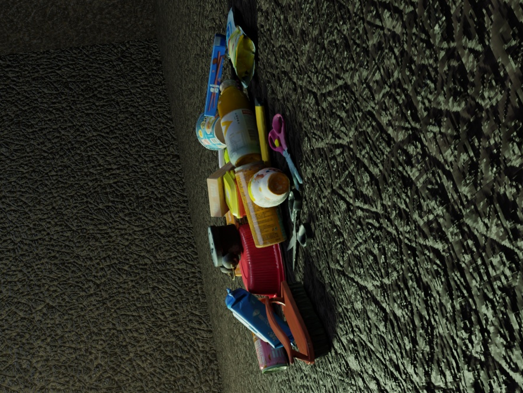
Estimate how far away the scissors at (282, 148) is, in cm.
83.7
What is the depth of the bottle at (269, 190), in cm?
86.9
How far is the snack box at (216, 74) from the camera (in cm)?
115.6
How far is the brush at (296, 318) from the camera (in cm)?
84.6
